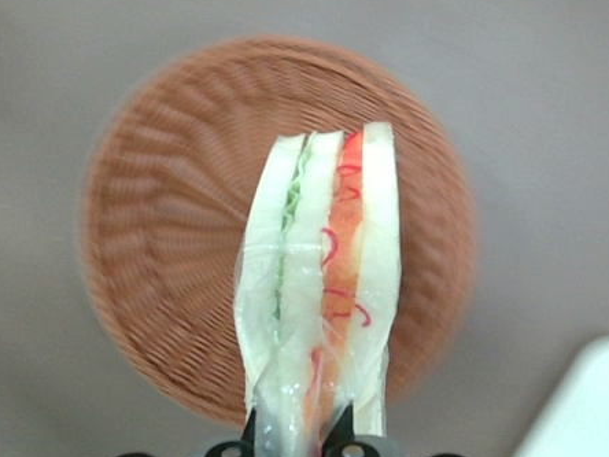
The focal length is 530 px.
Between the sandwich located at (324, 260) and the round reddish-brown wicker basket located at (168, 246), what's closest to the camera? the sandwich
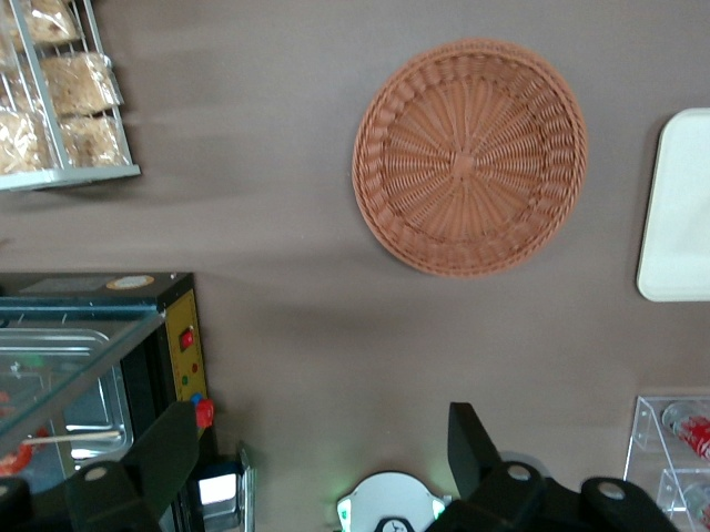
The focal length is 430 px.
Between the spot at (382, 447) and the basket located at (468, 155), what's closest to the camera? the basket located at (468, 155)
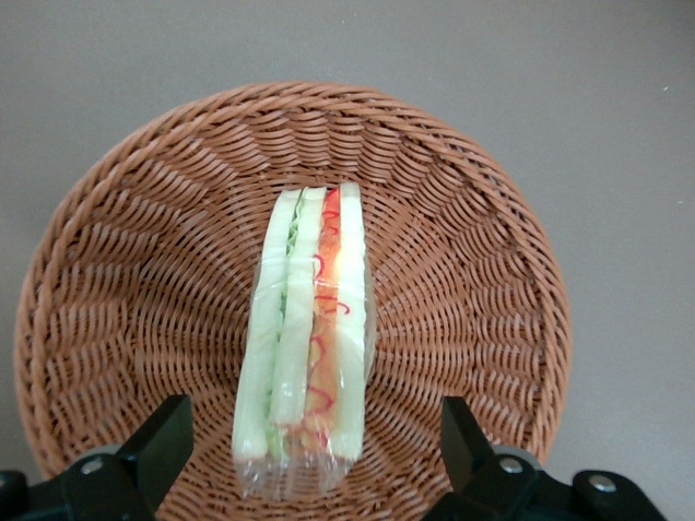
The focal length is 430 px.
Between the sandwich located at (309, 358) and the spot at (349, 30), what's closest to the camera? the sandwich located at (309, 358)
